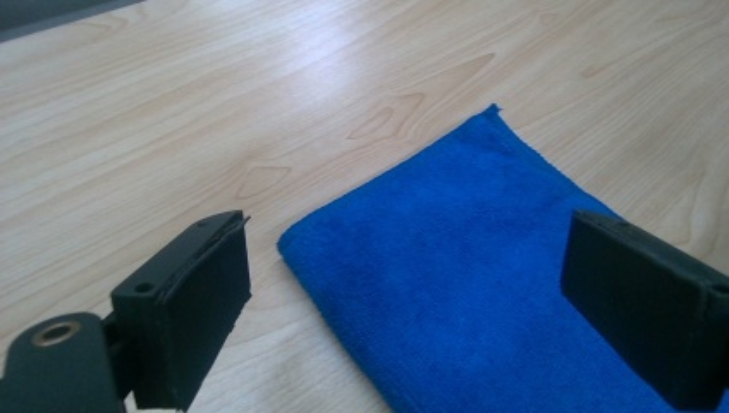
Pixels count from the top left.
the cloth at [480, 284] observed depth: 168 millimetres.
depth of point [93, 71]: 224 millimetres.
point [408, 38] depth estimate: 265 millimetres.
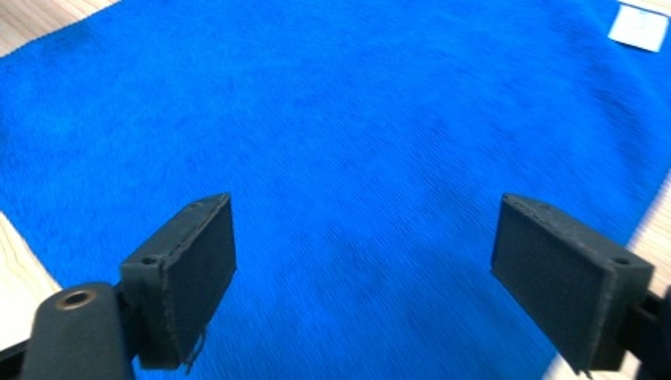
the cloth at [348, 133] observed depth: 160 millimetres.
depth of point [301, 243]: 136 millimetres.
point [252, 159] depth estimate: 157 millimetres.
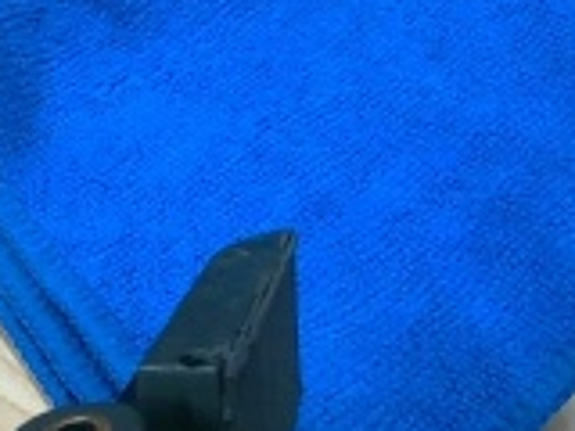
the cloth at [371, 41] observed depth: 163 millimetres.
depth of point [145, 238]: 145 millimetres.
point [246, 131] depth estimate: 158 millimetres.
